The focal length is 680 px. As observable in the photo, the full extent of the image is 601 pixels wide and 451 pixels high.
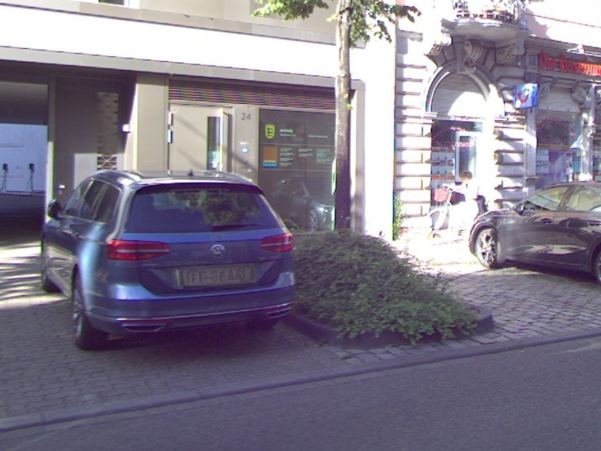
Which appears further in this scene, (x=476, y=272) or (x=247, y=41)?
(x=247, y=41)

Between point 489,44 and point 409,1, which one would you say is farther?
point 489,44

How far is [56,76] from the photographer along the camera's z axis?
1216 centimetres

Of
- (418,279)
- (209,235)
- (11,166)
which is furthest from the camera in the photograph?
(11,166)

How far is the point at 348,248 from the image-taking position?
277 inches

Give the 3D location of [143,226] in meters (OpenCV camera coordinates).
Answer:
(-1.19, 0.00, 5.39)

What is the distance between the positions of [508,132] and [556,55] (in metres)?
2.39

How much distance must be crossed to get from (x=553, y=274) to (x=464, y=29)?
6.52 metres

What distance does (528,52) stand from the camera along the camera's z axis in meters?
15.3

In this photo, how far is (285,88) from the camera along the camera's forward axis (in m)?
13.0

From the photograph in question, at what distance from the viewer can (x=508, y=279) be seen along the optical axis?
366 inches

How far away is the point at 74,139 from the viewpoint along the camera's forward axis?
12371 millimetres

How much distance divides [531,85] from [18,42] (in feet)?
33.8

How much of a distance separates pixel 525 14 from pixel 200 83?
26.5 feet

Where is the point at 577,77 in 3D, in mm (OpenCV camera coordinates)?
(7037, -3575, 16321)

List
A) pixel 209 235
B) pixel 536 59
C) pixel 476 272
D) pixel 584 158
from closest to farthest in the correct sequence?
1. pixel 209 235
2. pixel 476 272
3. pixel 536 59
4. pixel 584 158

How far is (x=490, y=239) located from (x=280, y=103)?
4732 mm

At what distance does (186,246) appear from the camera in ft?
17.8

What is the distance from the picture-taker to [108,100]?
14.1 meters

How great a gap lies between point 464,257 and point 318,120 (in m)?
23.8

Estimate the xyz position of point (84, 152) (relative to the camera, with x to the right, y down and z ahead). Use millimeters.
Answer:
(-3801, -1273, 12443)

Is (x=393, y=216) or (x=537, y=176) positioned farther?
(x=537, y=176)

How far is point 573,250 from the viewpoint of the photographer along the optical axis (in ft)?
29.8
